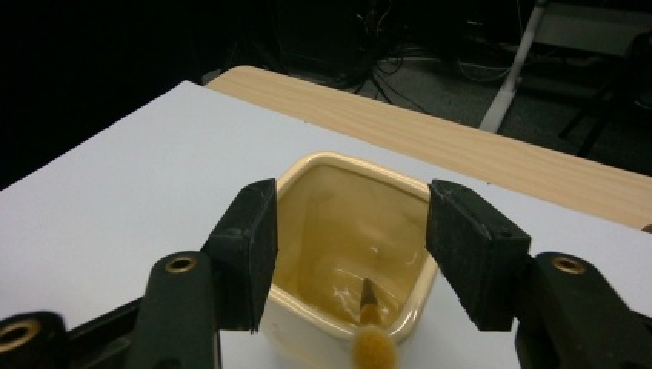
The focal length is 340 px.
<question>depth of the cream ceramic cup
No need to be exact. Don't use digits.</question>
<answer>twenty centimetres</answer>
